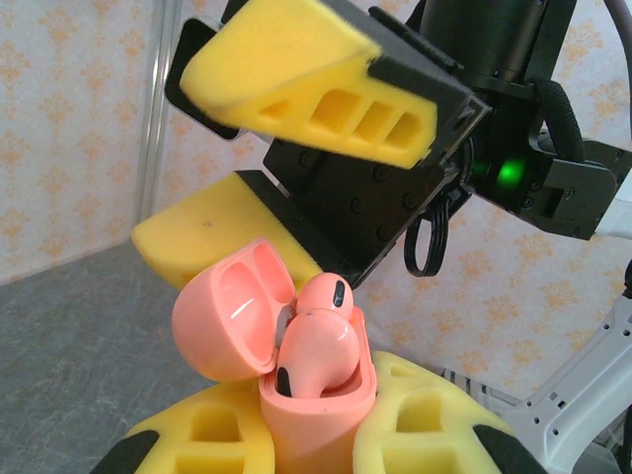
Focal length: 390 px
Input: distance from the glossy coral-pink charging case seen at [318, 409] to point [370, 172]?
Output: 0.100 meters
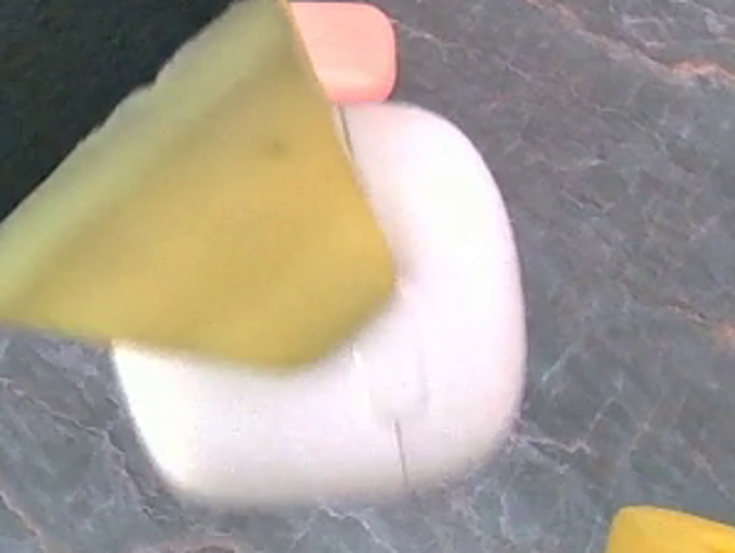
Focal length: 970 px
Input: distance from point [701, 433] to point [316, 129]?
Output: 0.305 meters
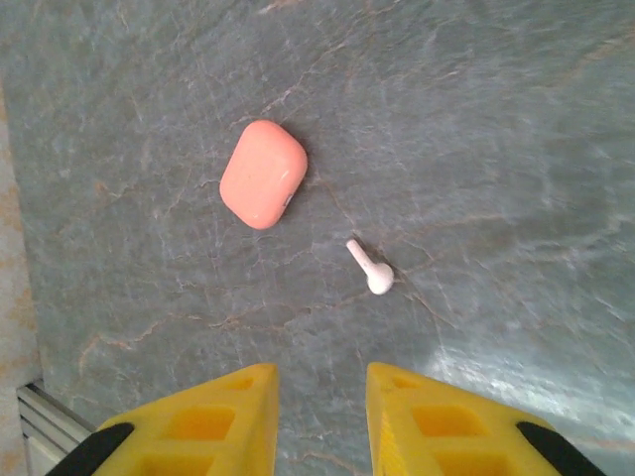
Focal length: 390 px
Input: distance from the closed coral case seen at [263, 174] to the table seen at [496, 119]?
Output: 0.120 meters
